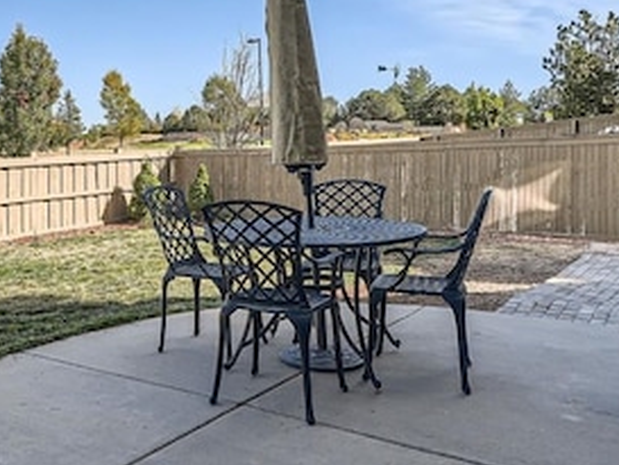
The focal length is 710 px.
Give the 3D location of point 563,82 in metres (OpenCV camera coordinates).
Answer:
(7.63, -4.78, 23.92)

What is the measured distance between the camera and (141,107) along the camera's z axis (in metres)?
38.2

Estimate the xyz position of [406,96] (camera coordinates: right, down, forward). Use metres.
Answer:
(5.68, -8.45, 45.08)

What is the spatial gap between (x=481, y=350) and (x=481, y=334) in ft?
1.28

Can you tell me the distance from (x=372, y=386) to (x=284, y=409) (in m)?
0.58

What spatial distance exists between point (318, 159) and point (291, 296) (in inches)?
39.1

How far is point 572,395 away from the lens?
151 inches

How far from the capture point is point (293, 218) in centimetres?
336

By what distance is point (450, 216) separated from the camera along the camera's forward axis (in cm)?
1113

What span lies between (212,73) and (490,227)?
1303cm

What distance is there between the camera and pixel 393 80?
4824 centimetres

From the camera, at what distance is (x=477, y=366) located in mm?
4256

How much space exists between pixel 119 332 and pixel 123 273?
2.39 metres

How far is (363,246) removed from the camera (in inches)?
139

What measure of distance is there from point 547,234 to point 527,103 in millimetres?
31612

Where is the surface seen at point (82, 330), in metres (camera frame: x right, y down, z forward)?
(-1.53, 0.66, 4.69)

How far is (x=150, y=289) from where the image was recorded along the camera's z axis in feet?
20.6

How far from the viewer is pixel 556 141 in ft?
33.8
